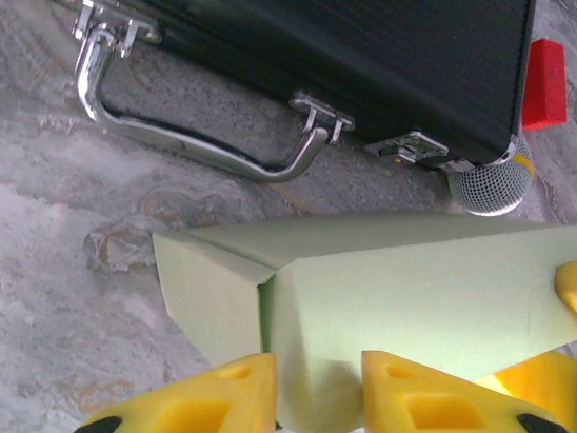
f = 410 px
- Which object has the greater depth, the spot at pixel (273, 368) or the red block at (543, 84)?
Options: the spot at pixel (273, 368) | the red block at (543, 84)
- the red block at (543, 84)
- Which one's nearer, the spot at pixel (333, 216) or the spot at pixel (492, 261)?
Options: the spot at pixel (492, 261) | the spot at pixel (333, 216)
- the spot at pixel (492, 261)
- What's the distance from my viewpoint to the spot at pixel (537, 380)?
Options: 0.08 metres | 0.04 metres | 0.17 metres
- 0.17 metres
- How much distance separates the camera from the spot at pixel (392, 370)?
Options: 0.22 metres | 0.16 metres | 0.08 metres | 0.11 metres
- 0.08 metres
- Which is closer: the spot at pixel (32, 61), the spot at pixel (267, 279)?
Options: the spot at pixel (267, 279) | the spot at pixel (32, 61)
- the spot at pixel (267, 279)
- If I drew a straight line from the spot at pixel (392, 370) to the red block at (543, 84), how long would it be?
Options: 0.30 metres | 0.19 metres
- 0.30 metres
- How far from the spot at pixel (537, 380) is the spot at pixel (333, 216)?
Options: 0.07 metres | 0.19 metres | 0.30 metres | 0.12 metres
- 0.12 metres
